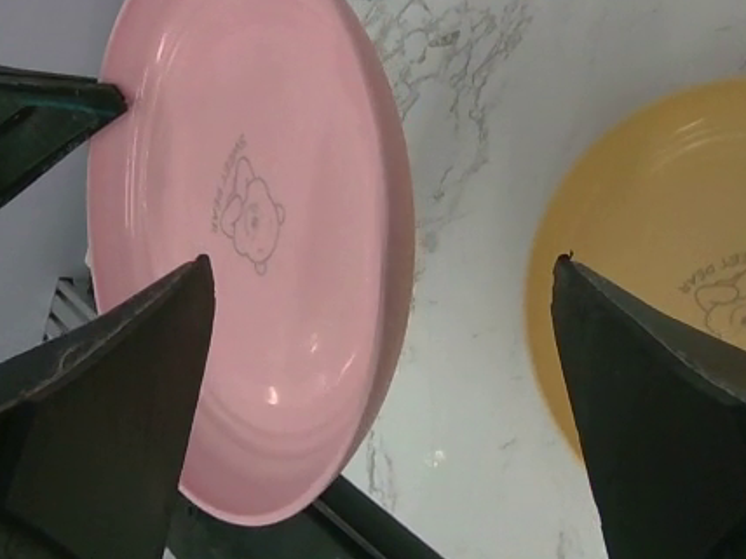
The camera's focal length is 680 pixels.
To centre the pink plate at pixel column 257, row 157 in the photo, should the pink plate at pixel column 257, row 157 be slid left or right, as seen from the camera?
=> right
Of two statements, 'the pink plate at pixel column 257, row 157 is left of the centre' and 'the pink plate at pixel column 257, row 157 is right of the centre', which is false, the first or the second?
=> the second
